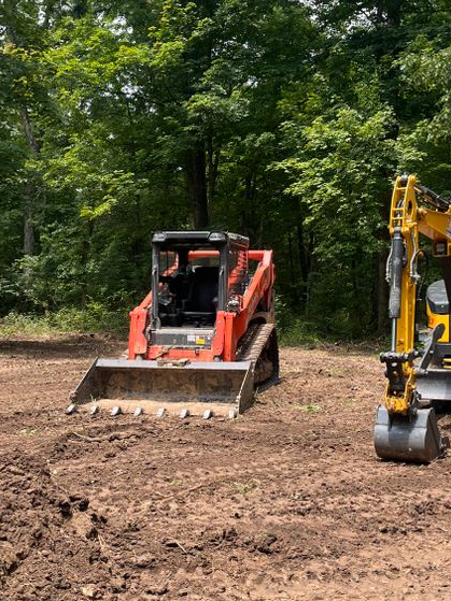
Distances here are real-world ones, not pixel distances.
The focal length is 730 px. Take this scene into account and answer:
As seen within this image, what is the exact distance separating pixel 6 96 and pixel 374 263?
12995 millimetres

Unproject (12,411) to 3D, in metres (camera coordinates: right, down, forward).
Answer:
(-2.58, 1.34, 8.84)

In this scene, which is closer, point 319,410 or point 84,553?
point 84,553

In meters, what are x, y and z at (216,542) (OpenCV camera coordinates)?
(-0.06, 1.57, 4.73)

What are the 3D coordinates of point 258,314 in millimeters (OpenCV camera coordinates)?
(527, 222, 11572)

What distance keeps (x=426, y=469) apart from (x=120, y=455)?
2.85 m

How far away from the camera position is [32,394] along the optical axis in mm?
10171

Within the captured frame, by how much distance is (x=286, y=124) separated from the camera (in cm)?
1748

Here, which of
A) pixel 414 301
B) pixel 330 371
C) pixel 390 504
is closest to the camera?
pixel 390 504

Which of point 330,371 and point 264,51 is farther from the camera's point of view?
point 264,51

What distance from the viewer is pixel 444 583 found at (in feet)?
13.7

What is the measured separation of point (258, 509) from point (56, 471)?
6.30 ft

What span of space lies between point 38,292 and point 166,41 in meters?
8.40

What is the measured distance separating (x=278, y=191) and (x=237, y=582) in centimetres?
1942

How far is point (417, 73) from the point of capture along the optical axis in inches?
560

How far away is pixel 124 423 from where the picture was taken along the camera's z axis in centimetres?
836

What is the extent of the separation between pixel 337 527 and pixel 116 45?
16.2 meters

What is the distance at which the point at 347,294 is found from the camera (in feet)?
80.3

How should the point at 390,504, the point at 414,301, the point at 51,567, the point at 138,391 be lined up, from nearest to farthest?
the point at 51,567
the point at 390,504
the point at 414,301
the point at 138,391

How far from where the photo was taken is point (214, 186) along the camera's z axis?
22.8 m

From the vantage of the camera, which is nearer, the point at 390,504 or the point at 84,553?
the point at 84,553

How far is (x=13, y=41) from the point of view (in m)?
16.5

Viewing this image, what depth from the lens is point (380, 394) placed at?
10.7 meters
